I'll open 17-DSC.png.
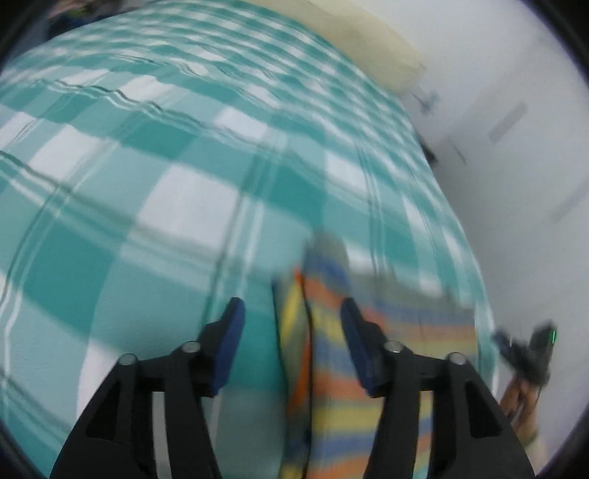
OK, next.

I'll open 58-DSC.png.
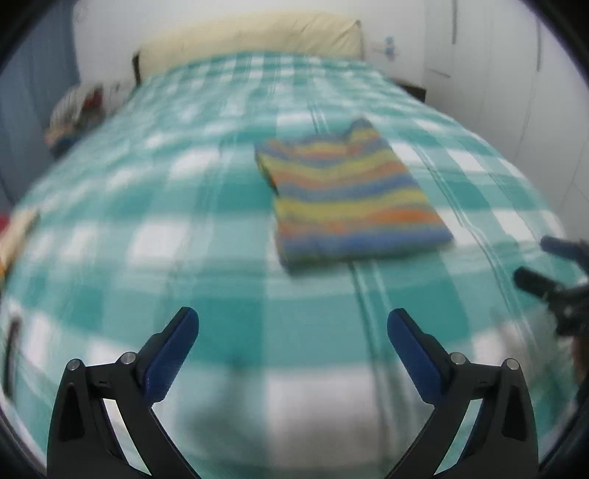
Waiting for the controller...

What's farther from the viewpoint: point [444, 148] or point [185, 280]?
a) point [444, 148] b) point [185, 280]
a
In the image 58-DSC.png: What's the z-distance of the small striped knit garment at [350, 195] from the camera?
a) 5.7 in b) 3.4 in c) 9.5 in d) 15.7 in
c
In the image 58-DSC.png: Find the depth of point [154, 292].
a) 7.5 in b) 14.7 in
a
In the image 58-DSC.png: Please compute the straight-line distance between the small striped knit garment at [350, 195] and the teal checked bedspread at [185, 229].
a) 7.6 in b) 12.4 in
a
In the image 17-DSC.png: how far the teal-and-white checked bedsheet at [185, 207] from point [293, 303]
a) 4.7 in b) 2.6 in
a
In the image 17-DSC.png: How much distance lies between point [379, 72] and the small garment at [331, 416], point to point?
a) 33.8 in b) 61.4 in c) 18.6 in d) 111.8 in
b
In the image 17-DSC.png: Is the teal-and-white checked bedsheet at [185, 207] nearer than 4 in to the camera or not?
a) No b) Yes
a
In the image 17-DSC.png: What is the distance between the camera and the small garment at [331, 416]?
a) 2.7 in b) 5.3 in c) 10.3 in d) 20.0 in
b
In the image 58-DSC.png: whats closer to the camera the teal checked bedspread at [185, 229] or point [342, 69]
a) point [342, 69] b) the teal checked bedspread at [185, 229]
b
